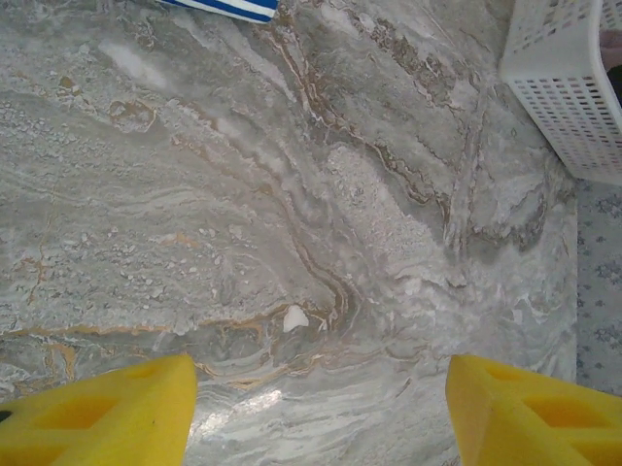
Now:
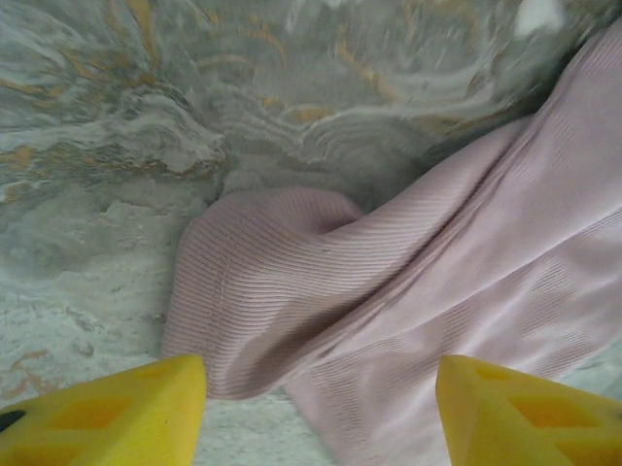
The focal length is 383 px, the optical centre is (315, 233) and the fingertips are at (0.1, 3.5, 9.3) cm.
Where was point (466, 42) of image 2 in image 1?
[256, 339]
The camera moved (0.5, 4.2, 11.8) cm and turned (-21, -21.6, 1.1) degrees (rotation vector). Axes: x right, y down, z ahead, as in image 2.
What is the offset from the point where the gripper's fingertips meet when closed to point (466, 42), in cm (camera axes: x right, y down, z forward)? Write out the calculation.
In image 1: (256, 339)
Lens distortion: small
With the camera's turn undone = (256, 339) rotated by (21, 21.6, -1.1) degrees = (404, 194)
Shift in y = 194 - 42 = 152 px
Pixels from centre = 194 - 233 = -39 px
Depth = (focal length · move down - pixels from centre · move ahead) / shift = (383 · 4.2 - (-39) · 11.8) / 152 = (1608.6 - (-460.2)) / 152 = 2068.8 / 152 = 13.6 cm
Right of the camera = (x - centre x) · depth / focal length = (466 - 315) · 13.6 / 383 = 5.4 cm
Down from the camera = (y - centre y) · depth / focal length = (42 - 233) · 13.6 / 383 = -6.8 cm
From the fingertips = (right, down, depth) - fingertips = (5.4, -6.8, 13.6) - (0.1, 3.5, 9.3) = (5.3, -10.3, 4.3) cm
Between the fingers? no
